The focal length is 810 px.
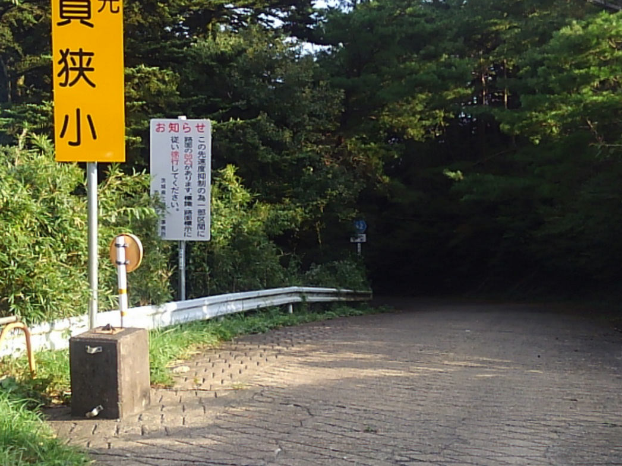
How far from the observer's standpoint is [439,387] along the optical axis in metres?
7.67

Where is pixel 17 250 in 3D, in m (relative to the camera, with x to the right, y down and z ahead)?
(-2.62, 0.15, 7.11)

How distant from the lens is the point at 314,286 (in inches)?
735

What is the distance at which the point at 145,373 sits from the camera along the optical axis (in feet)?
20.8

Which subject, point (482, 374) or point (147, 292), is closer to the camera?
point (482, 374)

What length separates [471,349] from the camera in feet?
34.9

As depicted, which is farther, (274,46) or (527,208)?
(527,208)

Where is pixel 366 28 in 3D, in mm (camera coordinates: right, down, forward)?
(1683, -6215, 25009)

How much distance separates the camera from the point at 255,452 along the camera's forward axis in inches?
209

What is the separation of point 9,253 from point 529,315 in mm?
15534

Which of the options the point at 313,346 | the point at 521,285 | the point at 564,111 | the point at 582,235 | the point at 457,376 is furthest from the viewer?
the point at 521,285

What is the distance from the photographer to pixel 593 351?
11648 millimetres

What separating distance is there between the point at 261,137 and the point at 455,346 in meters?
10.4

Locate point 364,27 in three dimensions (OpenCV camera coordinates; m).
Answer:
(1.61, -6.26, 24.96)

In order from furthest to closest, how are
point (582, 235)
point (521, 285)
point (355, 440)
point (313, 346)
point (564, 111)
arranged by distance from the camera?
point (521, 285)
point (582, 235)
point (564, 111)
point (313, 346)
point (355, 440)

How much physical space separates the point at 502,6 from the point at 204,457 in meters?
24.6

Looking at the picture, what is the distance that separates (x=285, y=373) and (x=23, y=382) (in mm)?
2662

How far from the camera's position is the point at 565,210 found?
24347 mm

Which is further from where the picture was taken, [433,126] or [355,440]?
[433,126]

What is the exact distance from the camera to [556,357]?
10.4 m

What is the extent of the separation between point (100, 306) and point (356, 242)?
667 inches

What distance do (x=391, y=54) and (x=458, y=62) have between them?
2.04 m

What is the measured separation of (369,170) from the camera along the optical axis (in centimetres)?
2524
